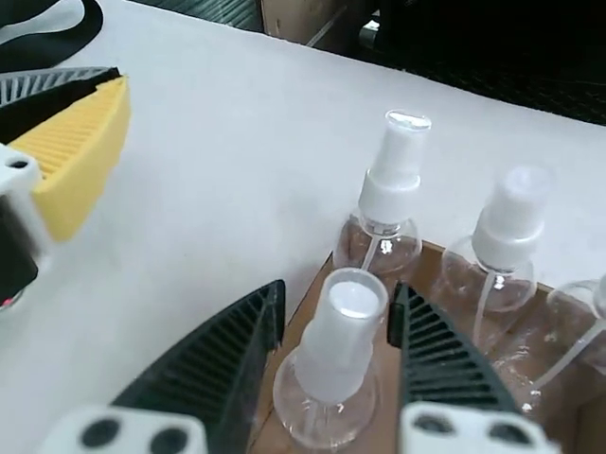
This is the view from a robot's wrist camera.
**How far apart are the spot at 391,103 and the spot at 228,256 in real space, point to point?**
A straight line from the spot at 391,103 to the spot at 228,256 would be 21.3 cm long.

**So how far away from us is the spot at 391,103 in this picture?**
From where the picture was taken, the spot at 391,103 is about 39.7 cm away.

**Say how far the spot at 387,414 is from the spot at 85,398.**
distance from the spot at 387,414 to the spot at 85,398 is roughly 17.3 cm

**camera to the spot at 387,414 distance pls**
The photo places the spot at 387,414 at a depth of 24.1 cm.

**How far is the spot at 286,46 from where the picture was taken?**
The depth of the spot at 286,46 is 44.2 cm.

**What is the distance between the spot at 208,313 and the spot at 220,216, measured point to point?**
The 3D distance between the spot at 208,313 and the spot at 220,216 comes to 7.8 cm.

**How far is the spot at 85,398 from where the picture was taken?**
The camera is separated from the spot at 85,398 by 24.7 cm.

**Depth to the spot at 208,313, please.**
The range from the camera to the spot at 208,313 is 27.6 cm.

